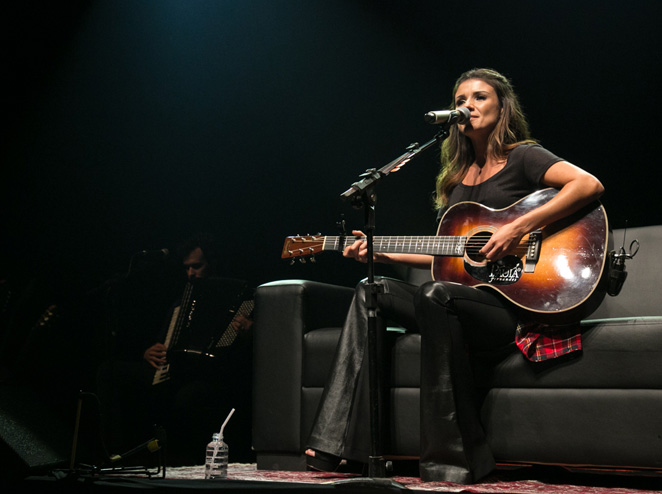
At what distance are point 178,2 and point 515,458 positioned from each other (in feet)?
12.2

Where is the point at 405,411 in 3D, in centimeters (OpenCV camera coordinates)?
(25, 55, 225)

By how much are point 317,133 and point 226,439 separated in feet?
6.63

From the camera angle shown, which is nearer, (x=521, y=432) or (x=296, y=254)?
(x=521, y=432)

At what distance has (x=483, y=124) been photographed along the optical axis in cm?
254

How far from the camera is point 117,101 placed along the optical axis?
4.60 meters

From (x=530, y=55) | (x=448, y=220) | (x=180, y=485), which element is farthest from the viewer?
(x=530, y=55)

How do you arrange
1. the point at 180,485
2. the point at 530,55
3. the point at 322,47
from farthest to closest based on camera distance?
the point at 322,47 > the point at 530,55 > the point at 180,485

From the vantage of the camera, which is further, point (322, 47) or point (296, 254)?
point (322, 47)

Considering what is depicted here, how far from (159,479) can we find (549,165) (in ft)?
5.13

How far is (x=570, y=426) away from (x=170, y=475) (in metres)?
1.33

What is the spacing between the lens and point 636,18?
3305 mm

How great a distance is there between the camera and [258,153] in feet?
15.4

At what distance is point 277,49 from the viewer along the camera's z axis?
4.46 meters

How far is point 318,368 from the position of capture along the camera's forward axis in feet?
8.12

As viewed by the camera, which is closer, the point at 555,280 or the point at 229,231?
the point at 555,280

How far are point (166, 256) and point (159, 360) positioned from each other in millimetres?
758

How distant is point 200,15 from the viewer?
14.9 ft

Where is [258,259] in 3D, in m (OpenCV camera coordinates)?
(-0.52, 0.09, 4.79)

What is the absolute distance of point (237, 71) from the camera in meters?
4.61

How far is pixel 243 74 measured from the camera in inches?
181

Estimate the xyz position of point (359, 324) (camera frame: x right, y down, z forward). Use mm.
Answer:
(97, 264, 2285)

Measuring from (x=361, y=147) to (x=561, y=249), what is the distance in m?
2.29
